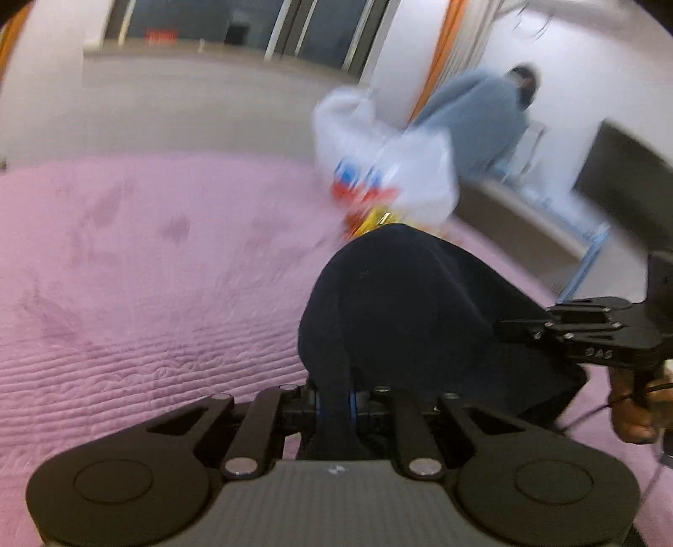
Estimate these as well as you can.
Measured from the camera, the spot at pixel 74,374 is 232mm away.
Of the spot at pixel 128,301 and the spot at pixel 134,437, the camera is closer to the spot at pixel 134,437.
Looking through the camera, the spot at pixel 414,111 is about 1836mm away.
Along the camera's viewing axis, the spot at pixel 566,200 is 1537mm out.
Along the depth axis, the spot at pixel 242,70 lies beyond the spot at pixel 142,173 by 493mm.
